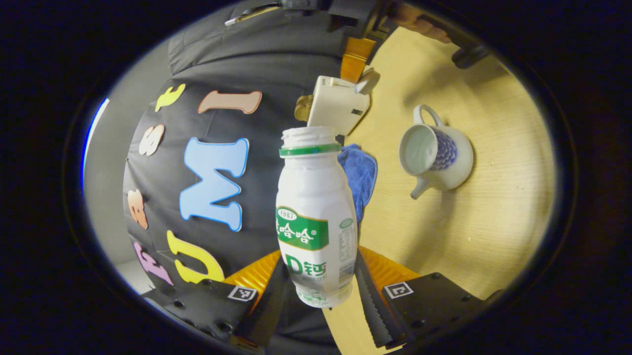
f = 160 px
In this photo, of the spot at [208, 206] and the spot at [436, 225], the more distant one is the spot at [208, 206].
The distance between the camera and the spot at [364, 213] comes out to 384 mm.
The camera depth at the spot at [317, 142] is 87 mm.
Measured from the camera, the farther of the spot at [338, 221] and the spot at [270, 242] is the spot at [270, 242].
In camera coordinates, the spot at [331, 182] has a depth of 89 mm.
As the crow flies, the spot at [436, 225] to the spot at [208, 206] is 670 mm.
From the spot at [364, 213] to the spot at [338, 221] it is 325 mm.
